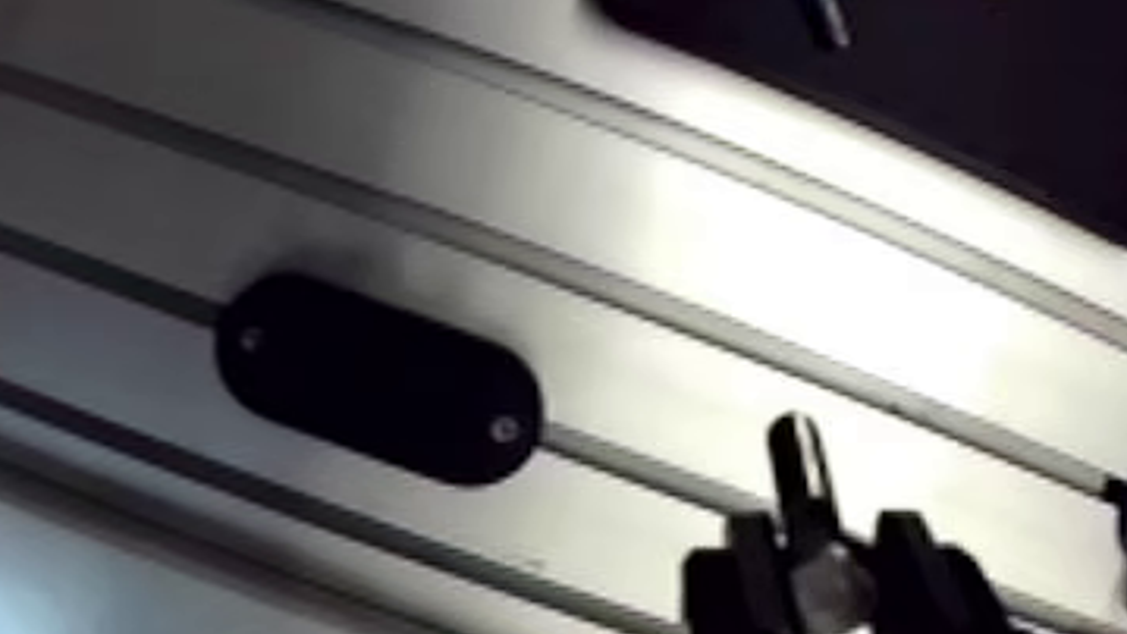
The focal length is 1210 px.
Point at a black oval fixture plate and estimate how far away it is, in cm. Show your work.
Position in the image: (375, 378)
Edges: (219, 324), (539, 437)
Size in pixels = sqrt((539 - 219)^2 + (437 - 324)^2) = 339 px
Real size ≈ 10.4 cm
Distance = focal length * real size / size in pixels = 1210 * 10.4 / 339 = 37.1 cm
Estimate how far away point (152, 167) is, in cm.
34.6
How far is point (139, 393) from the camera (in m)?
0.37
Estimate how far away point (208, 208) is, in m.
0.35
